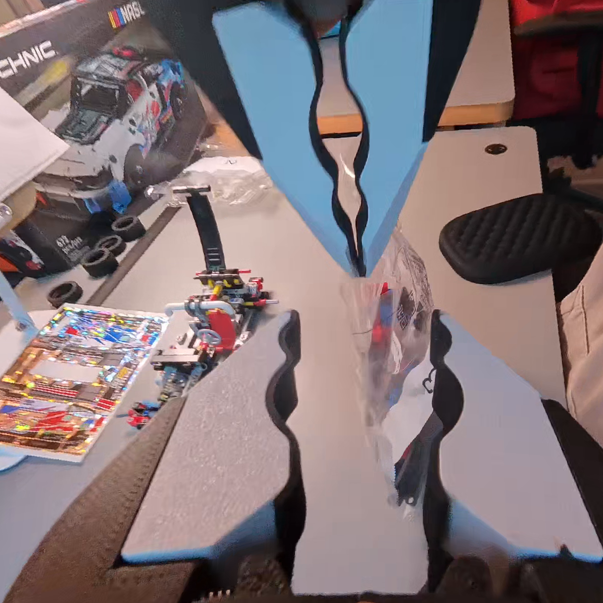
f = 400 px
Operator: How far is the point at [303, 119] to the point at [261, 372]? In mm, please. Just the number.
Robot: 86
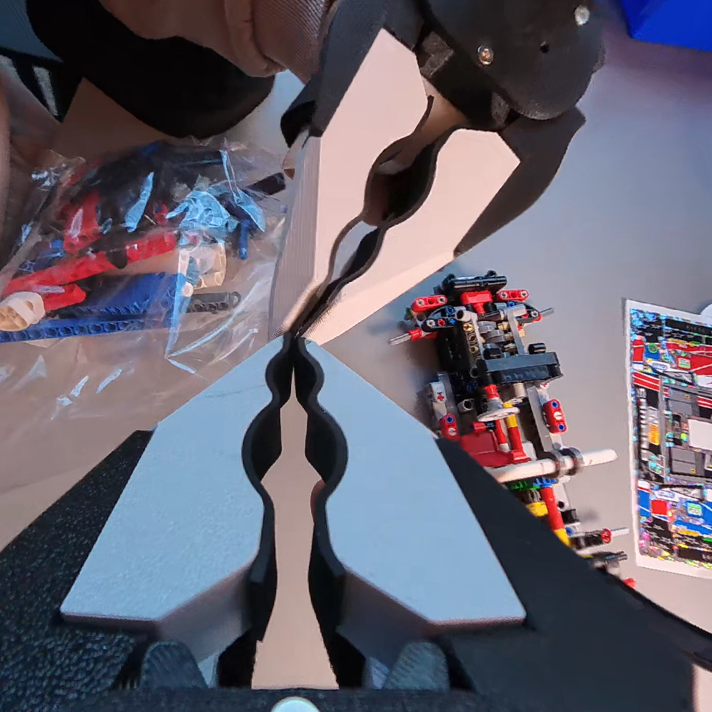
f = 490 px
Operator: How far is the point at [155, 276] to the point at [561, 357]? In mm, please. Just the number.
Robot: 299
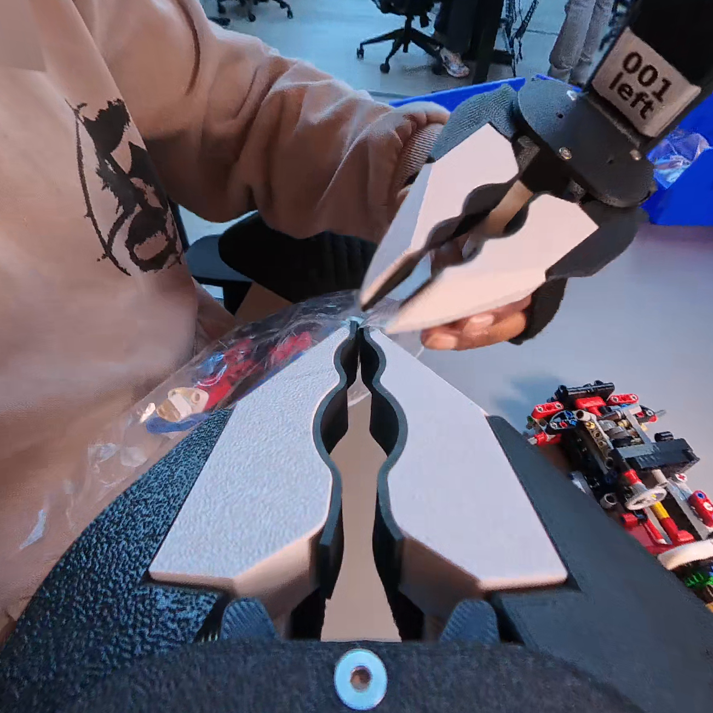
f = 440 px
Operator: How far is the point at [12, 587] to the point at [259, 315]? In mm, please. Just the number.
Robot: 268
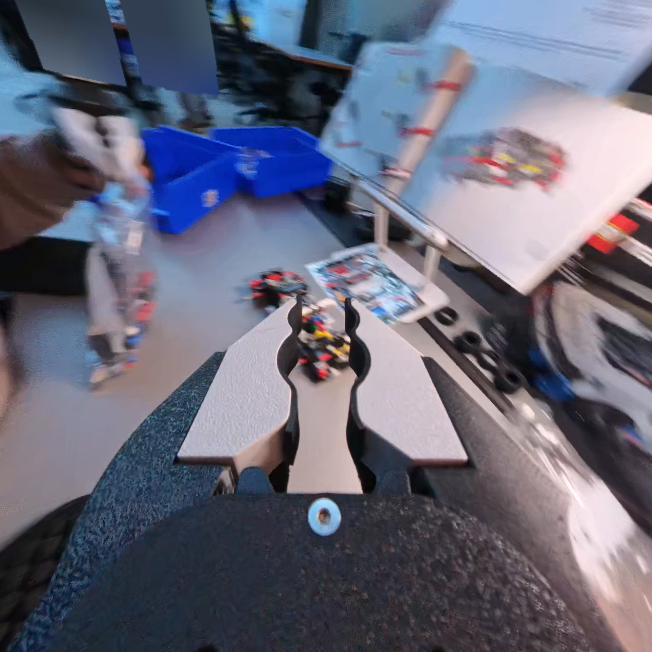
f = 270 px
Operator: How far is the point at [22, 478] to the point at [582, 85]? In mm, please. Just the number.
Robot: 709
